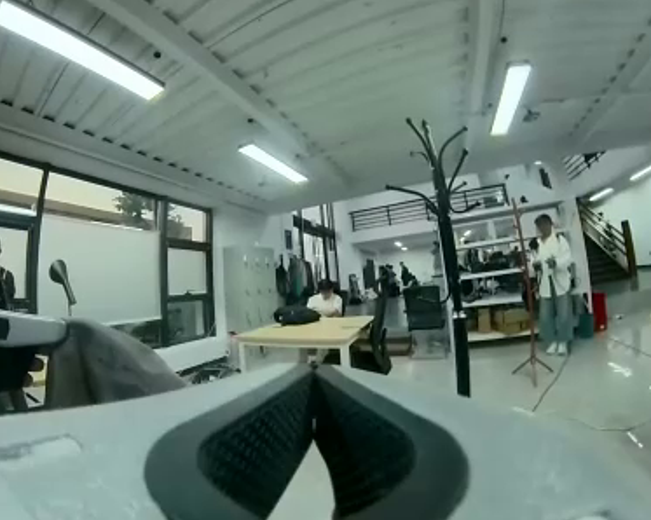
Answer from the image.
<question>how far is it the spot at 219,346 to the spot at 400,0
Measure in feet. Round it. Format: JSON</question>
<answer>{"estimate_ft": 15}</answer>
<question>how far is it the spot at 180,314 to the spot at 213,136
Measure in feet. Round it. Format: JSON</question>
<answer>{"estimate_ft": 9}</answer>
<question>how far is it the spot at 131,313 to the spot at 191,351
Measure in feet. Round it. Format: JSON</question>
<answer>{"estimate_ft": 3}</answer>
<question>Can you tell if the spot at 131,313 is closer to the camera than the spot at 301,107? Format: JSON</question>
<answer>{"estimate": false}</answer>
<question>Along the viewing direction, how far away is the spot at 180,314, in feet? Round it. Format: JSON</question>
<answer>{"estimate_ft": 12}</answer>
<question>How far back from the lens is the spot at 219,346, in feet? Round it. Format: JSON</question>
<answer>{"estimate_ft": 13}</answer>
